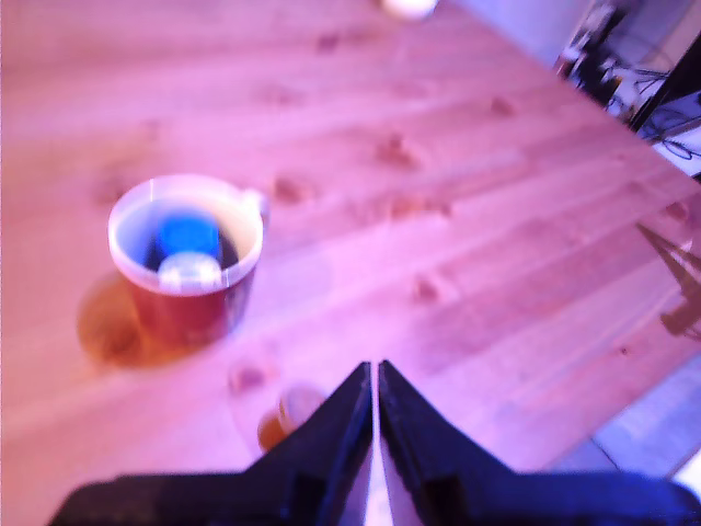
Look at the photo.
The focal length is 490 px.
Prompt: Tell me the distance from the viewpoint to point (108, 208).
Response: It's about 39.2 centimetres away.

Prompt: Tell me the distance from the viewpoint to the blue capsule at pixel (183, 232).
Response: It's about 30.6 centimetres away.

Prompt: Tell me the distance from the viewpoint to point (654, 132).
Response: It's about 144.5 centimetres away.

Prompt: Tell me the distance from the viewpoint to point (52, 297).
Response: It's about 33.3 centimetres away.

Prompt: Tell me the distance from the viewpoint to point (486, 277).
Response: It's about 42.5 centimetres away.

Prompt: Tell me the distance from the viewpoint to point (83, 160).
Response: It's about 42.0 centimetres away.

